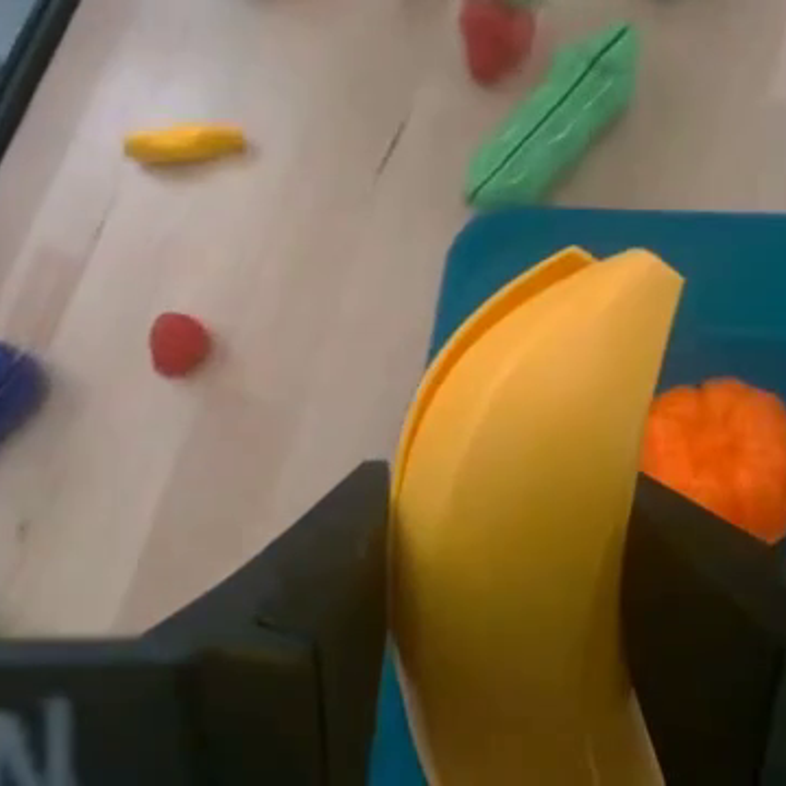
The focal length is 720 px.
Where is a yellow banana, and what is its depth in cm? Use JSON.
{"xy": [527, 481], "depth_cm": 7.9}
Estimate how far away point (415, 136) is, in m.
0.316
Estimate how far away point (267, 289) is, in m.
0.315
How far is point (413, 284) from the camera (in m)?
0.295
